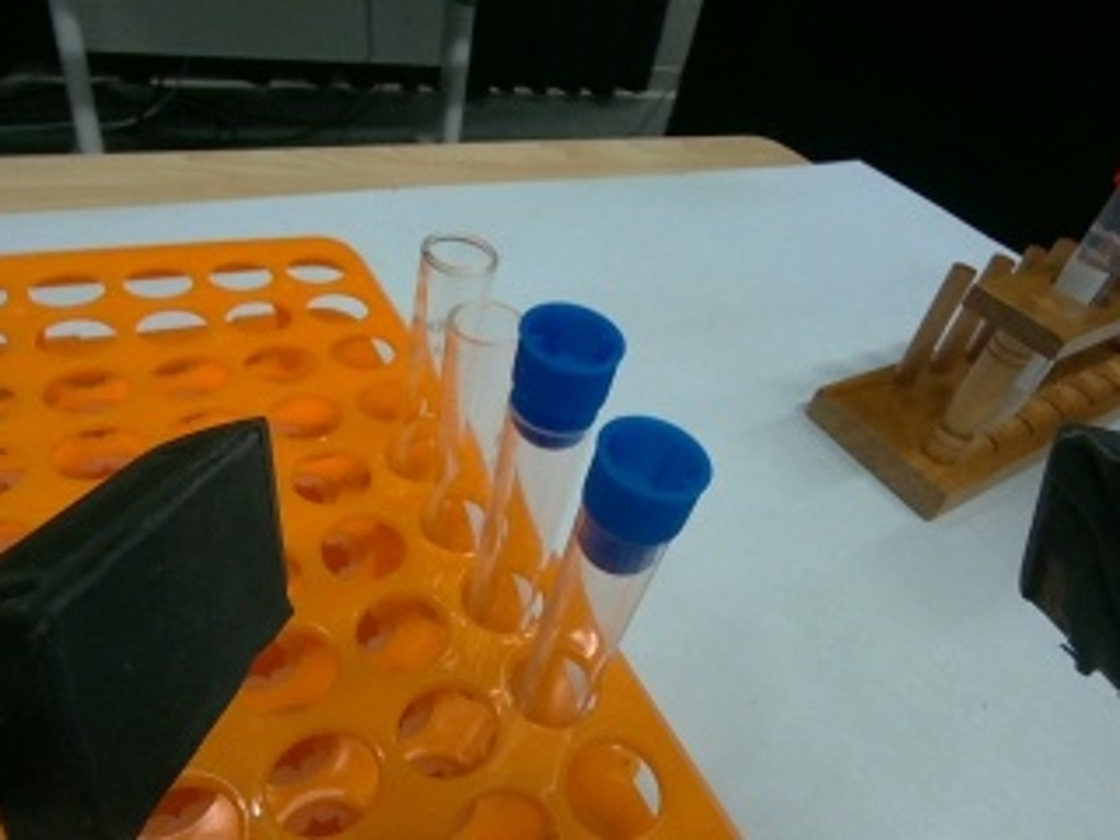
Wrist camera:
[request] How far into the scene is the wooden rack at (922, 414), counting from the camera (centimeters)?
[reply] I'd say 31cm.
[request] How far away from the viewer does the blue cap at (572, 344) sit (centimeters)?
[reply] Maybe 12cm.
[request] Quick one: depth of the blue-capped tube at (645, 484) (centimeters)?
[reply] I'd estimate 10cm.
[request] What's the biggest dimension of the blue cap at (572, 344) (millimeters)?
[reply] Maybe 21mm.
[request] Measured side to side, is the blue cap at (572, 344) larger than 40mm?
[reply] no
